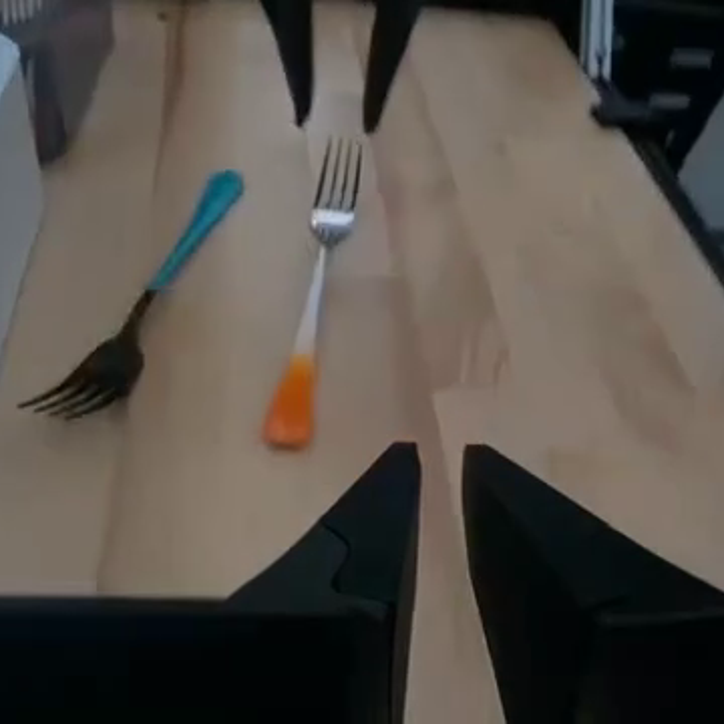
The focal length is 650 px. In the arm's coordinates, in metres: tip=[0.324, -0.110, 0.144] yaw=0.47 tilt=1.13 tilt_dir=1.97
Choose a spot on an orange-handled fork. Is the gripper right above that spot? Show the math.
Orange-handled fork: pixel (290, 419)
Where the gripper would land: below the image
Offset right in the image ≈ -0.035 m
Offset up in the image ≈ 0.122 m
Image right, in the arm's axes = (cos(yaw), sin(yaw)) = (cos(0.47), sin(0.47)) = (0.892, 0.453)
Image up, in the arm's axes = (-sin(yaw), cos(yaw)) = (-0.453, 0.892)
Move = offset right × image right + offset up × image up = -0.035 × (0.892, 0.453) + 0.122 × (-0.453, 0.892) = (-0.086, 0.093) m
Target = tip + move = (0.324, -0.110) + (-0.086, 0.093) = (0.238, -0.017) m
Length of the move = √((-0.086)² + 0.093²) = 0.127 m
Lined up (within 0.02 m)? 0.127 ≥ 0.02, so no
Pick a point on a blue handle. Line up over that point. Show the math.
Blue handle: pixel (222, 192)
Where the gripper would land: below the image
Offset right in the image ≈ -0.092 m
Offset up in the image ≈ 0.277 m
Image right, in the arm's axes = (cos(yaw), sin(yaw)) = (cos(0.47), sin(0.47)) = (0.892, 0.453)
Image up, in the arm's axes = (-sin(yaw), cos(yaw)) = (-0.453, 0.892)
Move = offset right × image right + offset up × image up = -0.092 × (0.892, 0.453) + 0.277 × (-0.453, 0.892) = (-0.208, 0.205) m
Target = tip + move = (0.324, -0.110) + (-0.208, 0.205) = (0.116, 0.095) m
Length of the move = √((-0.208)² + 0.205²) = 0.292 m
Lined up before moving (within 0.02 m)? 0.292 ≥ 0.02, so no
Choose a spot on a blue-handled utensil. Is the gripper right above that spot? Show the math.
Blue-handled utensil: pixel (97, 383)
Where the gripper would land: below the image
Offset right in the image ≈ -0.121 m
Offset up in the image ≈ 0.132 m
Image right, in the arm's axes = (cos(yaw), sin(yaw)) = (cos(0.47), sin(0.47)) = (0.892, 0.453)
Image up, in the arm's axes = (-sin(yaw), cos(yaw)) = (-0.453, 0.892)
Move = offset right × image right + offset up × image up = -0.121 × (0.892, 0.453) + 0.132 × (-0.453, 0.892) = (-0.168, 0.063) m
Target = tip + move = (0.324, -0.110) + (-0.168, 0.063) = (0.156, -0.047) m
Length of the move = √((-0.168)² + 0.063²) = 0.179 m
Lined up (within 0.02 m)? 0.179 ≥ 0.02, so no
